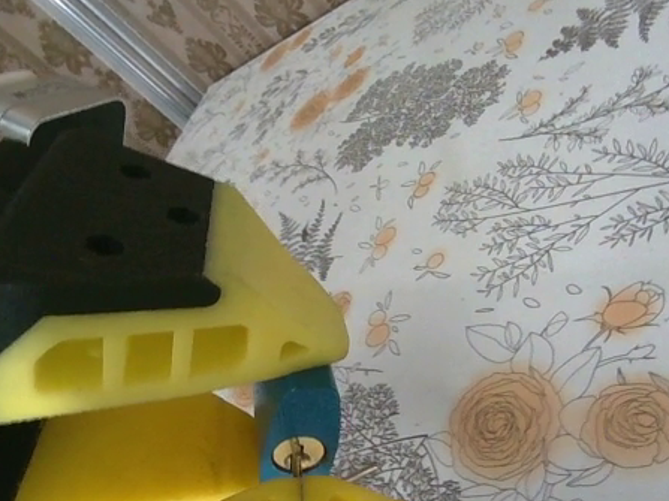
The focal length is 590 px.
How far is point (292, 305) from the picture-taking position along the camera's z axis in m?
0.102

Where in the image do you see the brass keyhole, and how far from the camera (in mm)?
(292, 452), 111 mm

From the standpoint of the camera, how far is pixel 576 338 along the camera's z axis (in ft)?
0.655

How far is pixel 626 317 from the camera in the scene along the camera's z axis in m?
0.193

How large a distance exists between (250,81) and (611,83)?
43.9cm

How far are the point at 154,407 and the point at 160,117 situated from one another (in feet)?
2.335

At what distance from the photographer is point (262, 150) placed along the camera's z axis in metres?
0.491

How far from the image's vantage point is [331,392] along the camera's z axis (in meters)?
0.107

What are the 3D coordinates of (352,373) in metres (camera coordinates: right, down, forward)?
(0.008, 0.055, 0.261)

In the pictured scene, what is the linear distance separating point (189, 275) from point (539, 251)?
7.03 inches

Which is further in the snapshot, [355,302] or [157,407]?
[355,302]

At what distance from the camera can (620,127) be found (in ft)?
0.799

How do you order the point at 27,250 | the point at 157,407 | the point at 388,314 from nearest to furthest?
the point at 27,250 → the point at 157,407 → the point at 388,314

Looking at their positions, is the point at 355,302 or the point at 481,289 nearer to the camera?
the point at 481,289

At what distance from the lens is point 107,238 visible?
3.45 inches

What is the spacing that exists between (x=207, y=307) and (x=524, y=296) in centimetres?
16.3

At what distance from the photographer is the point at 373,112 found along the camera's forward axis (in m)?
0.394

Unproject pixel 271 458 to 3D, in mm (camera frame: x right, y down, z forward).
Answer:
(-12, 40, 111)
